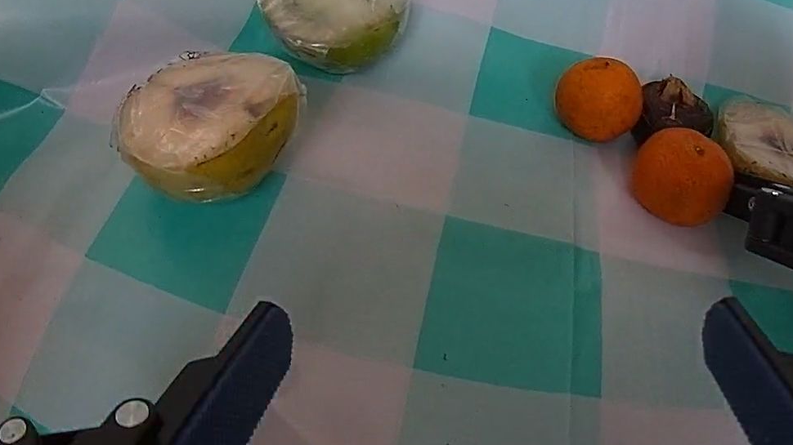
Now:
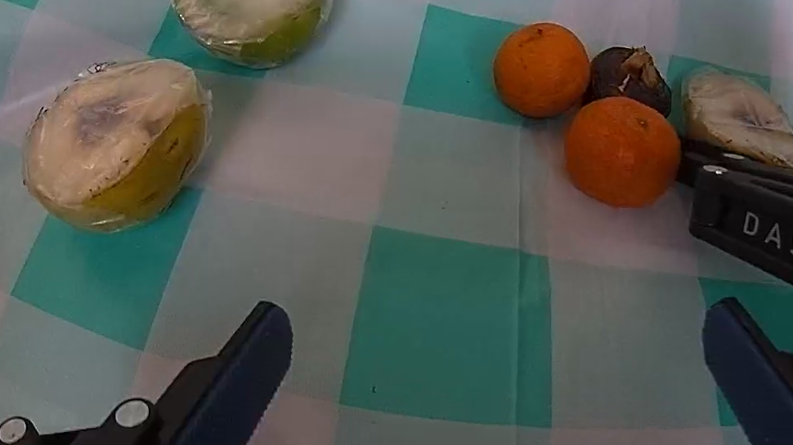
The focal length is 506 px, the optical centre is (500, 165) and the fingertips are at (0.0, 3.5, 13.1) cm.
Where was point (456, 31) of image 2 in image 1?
[517, 53]
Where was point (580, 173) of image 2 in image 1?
[642, 192]
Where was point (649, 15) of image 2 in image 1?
[688, 46]
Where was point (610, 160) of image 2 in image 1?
[670, 182]
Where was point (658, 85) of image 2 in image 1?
[700, 111]
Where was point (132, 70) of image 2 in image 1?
[228, 60]
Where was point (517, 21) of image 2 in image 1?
[572, 49]
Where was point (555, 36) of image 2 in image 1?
[613, 68]
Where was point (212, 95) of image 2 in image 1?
[306, 88]
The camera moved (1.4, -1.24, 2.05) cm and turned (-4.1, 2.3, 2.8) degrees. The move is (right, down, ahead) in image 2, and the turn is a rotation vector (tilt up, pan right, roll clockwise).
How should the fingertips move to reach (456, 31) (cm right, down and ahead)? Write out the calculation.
Same point in image 1: (517, 53)
Lens distortion: small
Corrected for the turn = (517, 53) rotated by (4.1, -2.3, -2.8) degrees = (490, 14)
Shift in x = 490 − 456 = 34 px
Pixels from centre = 490 − 500 = -10 px
Depth = (focal length × move right − pixels from centre × move ahead) / shift = (506 × 1.4 − (-10) × 2.05) / 34 = (708.4 − (-20.5)) / 34 = 728.9 / 34 = 21.4 cm
Right of the camera = (x − centre x) × depth / focal length = (456 − 500) × 21.4 / 506 = -1.9 cm
Down from the camera = (y − centre y) × depth / focal length = (31 − 165) × 21.4 / 506 = -5.7 cm
From the fingertips = (right, down, depth) − fingertips = (-1.9, -5.7, 21.4) − (0.0, 3.5, 13.1) = (-1.9, -9.2, 8.3) cm
Between the fingers? no
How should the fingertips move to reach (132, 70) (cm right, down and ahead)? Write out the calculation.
Same point in image 1: (228, 60)
Lens distortion: too large to triangulate
Depth ≈ 12.5 cm
Right of the camera ≈ -11.5 cm
Down from the camera ≈ -3.0 cm
From the fingertips = (right, down, depth) − fingertips = (-11.5, -3.0, 12.5) − (0.0, 3.5, 13.1) = (-11.5, -6.5, -0.6) cm
Between the fingers? no
